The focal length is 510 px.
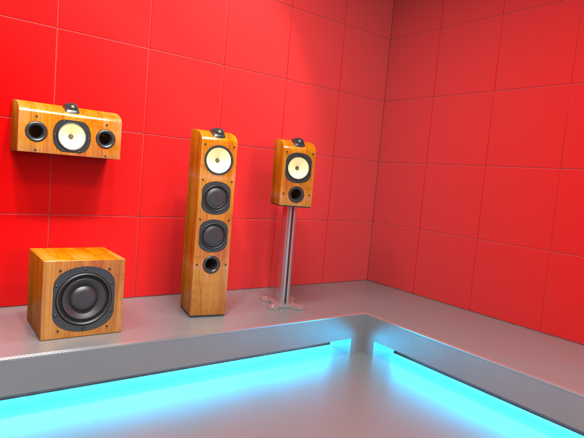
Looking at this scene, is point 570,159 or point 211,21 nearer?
point 570,159

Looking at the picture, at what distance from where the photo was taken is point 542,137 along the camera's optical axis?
10.2ft

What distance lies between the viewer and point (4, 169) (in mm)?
2618

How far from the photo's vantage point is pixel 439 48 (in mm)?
3739

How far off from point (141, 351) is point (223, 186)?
0.96 meters

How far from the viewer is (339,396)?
2527 millimetres

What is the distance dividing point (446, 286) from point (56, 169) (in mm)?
2672

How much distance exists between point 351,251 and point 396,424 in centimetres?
198

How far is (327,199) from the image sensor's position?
12.9 feet

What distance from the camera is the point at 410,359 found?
315cm

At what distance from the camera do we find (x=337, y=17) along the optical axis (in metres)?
3.78

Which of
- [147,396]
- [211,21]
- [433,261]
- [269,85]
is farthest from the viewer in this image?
[433,261]

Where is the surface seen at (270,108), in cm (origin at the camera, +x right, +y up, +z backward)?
(-15, 77, -353)

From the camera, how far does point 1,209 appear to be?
8.63ft

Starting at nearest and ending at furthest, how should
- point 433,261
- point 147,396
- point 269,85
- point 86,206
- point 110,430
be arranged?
point 110,430 < point 147,396 < point 86,206 < point 269,85 < point 433,261

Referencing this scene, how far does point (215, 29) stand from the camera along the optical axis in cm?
322

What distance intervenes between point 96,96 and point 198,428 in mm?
1865

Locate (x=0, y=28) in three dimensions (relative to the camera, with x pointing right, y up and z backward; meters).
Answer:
(-1.46, 0.95, -2.54)

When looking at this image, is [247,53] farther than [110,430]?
Yes

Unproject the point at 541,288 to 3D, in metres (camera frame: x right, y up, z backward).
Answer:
(1.53, -0.42, -3.10)

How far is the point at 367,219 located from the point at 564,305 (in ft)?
5.44

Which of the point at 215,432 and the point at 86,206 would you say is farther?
the point at 86,206

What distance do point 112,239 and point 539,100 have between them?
8.98 feet
